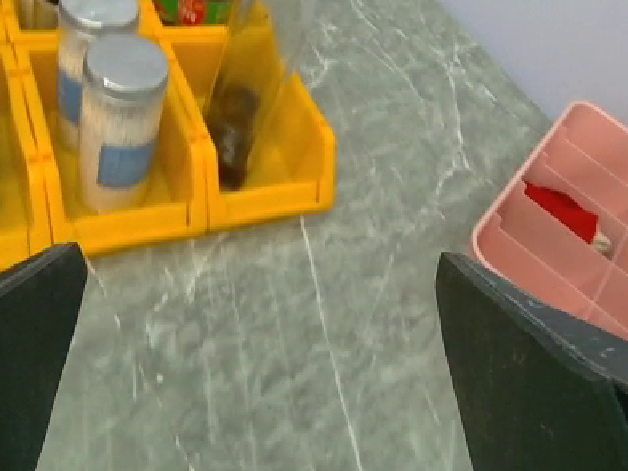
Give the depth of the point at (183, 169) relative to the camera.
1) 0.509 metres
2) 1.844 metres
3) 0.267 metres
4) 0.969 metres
1
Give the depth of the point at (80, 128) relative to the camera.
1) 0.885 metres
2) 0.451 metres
2
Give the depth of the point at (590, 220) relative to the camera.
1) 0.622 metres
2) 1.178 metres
1
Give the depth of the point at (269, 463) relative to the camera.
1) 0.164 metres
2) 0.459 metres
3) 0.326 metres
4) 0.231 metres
2
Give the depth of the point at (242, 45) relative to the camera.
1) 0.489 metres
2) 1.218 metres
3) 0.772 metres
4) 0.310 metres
1
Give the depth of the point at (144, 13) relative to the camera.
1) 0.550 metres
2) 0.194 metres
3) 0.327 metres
1
